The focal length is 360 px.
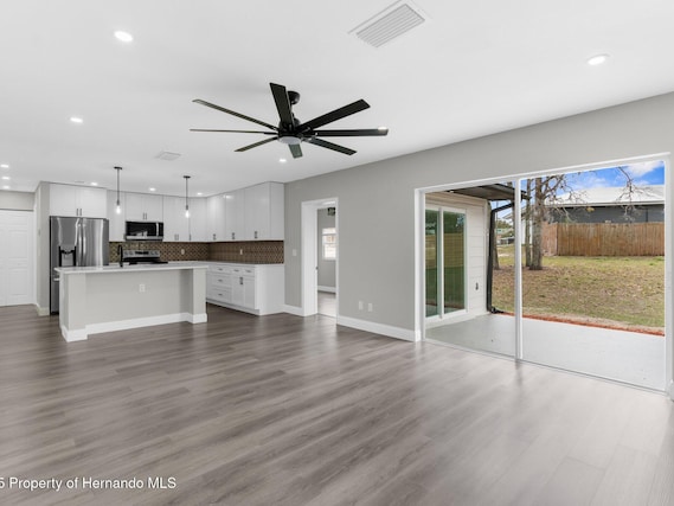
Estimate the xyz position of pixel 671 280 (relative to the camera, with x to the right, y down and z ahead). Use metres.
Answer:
(2.83, 0.23, 3.06)

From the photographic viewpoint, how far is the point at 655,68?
8.66 feet

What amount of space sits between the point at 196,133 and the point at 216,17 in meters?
2.20

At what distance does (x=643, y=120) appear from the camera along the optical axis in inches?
124

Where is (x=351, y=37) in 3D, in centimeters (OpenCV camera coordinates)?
(9, -135, 229)

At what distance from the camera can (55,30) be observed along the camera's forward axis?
2.22 metres

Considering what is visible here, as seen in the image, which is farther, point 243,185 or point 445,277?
point 243,185

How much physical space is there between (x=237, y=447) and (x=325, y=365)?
5.59ft

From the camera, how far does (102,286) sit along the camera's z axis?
17.8 ft

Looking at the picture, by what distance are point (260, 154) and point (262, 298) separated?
9.80ft

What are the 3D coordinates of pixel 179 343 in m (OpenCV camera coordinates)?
(-2.11, 1.21, 4.90)

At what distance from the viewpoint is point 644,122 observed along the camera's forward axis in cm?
316

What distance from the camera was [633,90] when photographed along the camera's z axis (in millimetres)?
3002

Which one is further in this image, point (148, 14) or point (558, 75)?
point (558, 75)

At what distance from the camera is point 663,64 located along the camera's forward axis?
2589mm

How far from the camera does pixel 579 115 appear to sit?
3503 millimetres

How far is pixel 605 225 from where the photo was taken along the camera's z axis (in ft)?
12.3

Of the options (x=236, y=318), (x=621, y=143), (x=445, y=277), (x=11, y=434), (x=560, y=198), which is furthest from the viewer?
(x=236, y=318)

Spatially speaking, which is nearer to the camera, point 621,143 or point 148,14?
point 148,14

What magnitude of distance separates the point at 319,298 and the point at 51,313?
17.8 feet

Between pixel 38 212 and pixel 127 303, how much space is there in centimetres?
342

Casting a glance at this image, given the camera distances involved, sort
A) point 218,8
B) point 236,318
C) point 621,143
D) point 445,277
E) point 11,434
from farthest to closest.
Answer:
point 236,318
point 445,277
point 621,143
point 11,434
point 218,8

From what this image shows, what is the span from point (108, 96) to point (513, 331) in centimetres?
508
